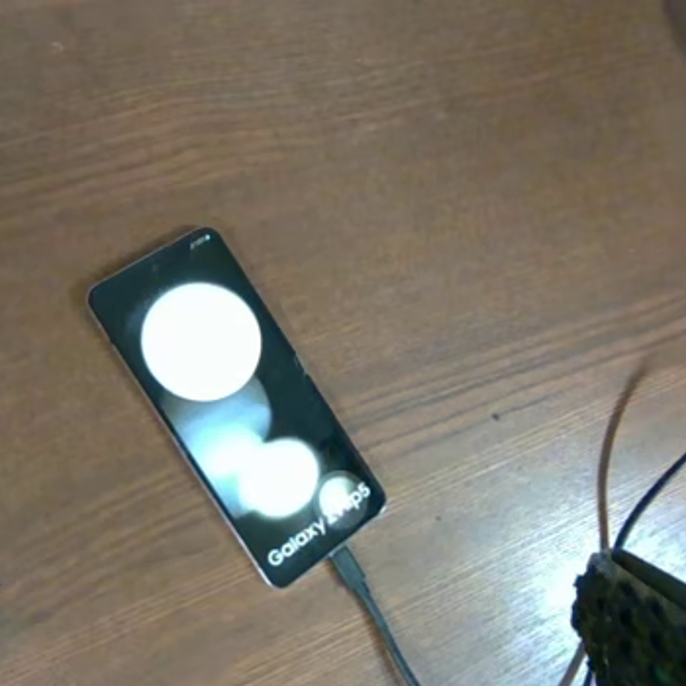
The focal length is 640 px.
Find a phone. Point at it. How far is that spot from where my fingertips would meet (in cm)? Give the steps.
Where the fingertips would meet: at (292, 579), depth ≈ 9.5 cm
Phone: at (200, 342), depth ≈ 30.4 cm
Forward = object depth - fingertip depth = 30.4 - 9.5 = 20.9 cm
Right of the fingertips ≈ -4.6 cm
Down from the fingertips ≈ -4.0 cm
Distance = sqrt(forward^2 + right^2 + down^2) = sqrt(20.9^2 + (-4.6)^2 + (-4.0)^2) = 21.8 cm
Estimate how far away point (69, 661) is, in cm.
27.3
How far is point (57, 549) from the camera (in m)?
0.279
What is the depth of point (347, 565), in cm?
30.9
